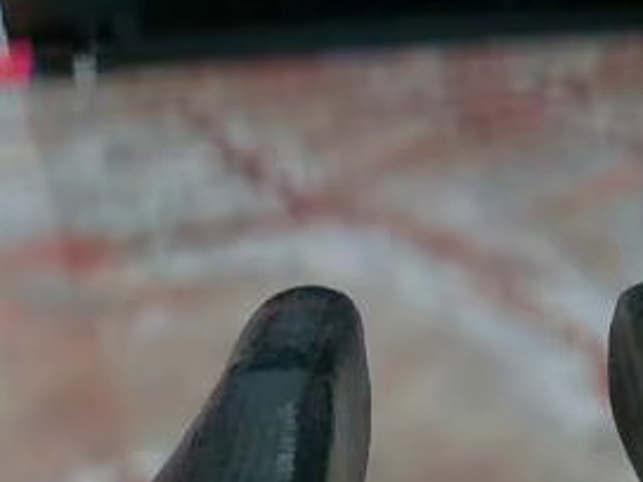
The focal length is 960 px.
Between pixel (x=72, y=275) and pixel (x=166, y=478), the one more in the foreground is pixel (x=166, y=478).
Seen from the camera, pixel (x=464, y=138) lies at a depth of 55 centimeters.
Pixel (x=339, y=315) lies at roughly 9 centimeters from the camera.
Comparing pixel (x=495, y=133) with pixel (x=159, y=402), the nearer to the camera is pixel (x=159, y=402).
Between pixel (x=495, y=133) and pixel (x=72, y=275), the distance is 26 centimeters.
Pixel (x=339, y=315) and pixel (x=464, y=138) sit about 46 centimeters from each other.
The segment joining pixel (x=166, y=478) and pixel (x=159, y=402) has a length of 25 centimeters.
